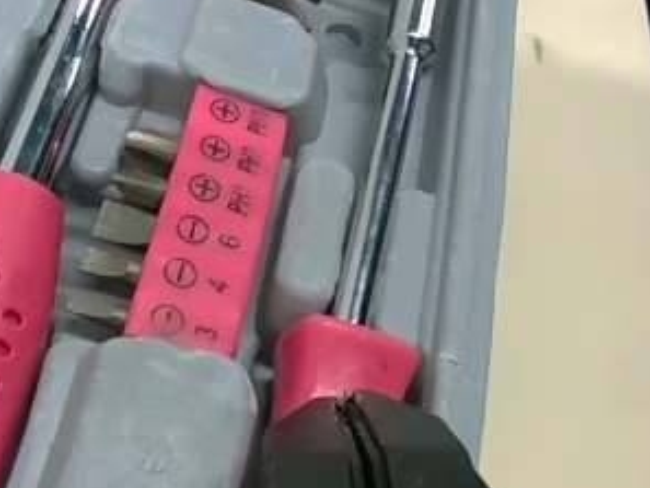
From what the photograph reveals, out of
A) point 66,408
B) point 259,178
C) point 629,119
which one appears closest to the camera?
point 66,408

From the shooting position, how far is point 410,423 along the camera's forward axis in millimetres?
86

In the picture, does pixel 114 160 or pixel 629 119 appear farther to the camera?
pixel 629 119

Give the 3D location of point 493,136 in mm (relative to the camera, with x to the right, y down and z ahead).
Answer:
(26, -17, 139)

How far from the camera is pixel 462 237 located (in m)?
0.126

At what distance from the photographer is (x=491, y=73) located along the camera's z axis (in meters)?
0.147

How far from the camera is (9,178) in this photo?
4.57 inches

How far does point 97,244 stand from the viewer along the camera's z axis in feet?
0.400

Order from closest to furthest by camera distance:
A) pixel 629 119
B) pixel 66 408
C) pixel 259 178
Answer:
pixel 66 408
pixel 259 178
pixel 629 119

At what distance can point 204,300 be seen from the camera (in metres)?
0.114

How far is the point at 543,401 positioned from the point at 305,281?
4.7cm

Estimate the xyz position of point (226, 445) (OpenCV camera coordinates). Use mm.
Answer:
(-12, 25, 103)

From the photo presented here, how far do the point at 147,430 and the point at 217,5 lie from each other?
0.072 meters

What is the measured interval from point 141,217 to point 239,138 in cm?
1.9

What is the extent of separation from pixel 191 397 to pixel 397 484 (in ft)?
0.133

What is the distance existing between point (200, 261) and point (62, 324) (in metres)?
0.021

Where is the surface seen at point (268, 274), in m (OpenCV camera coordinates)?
(-0.008, 0.005, 0.126)

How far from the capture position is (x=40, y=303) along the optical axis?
11.0 centimetres

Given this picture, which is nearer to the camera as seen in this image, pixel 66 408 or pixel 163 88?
pixel 66 408

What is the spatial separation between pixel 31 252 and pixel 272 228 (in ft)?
0.120

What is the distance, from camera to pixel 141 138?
12.6 cm

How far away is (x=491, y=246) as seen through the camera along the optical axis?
0.128 metres

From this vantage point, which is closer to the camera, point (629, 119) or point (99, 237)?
point (99, 237)
